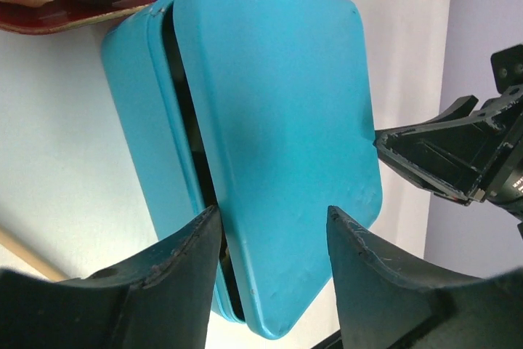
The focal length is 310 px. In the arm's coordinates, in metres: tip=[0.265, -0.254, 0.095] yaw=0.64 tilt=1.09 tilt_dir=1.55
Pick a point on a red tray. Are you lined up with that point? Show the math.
Red tray: at (62, 14)
Going straight down, the gripper lands at: (262, 210)
Offset right in the picture: about -0.057 m
Offset up in the picture: about 0.096 m
Picture right, in the arm's axes = (cos(yaw), sin(yaw)) = (cos(0.64), sin(0.64)) = (0.802, 0.597)
Picture up, in the arm's axes = (-sin(yaw), cos(yaw)) = (-0.597, 0.802)
Move = offset right * picture right + offset up * picture up = -0.057 * (0.802, 0.597) + 0.096 * (-0.597, 0.802) = (-0.103, 0.043) m
New position = tip + move = (0.265, -0.254) + (-0.103, 0.043) = (0.162, -0.211) m
Length of the move = sqrt((-0.103)^2 + 0.043^2) = 0.112 m
Lined up (within 0.02 m)? 0.112 >= 0.02, so no
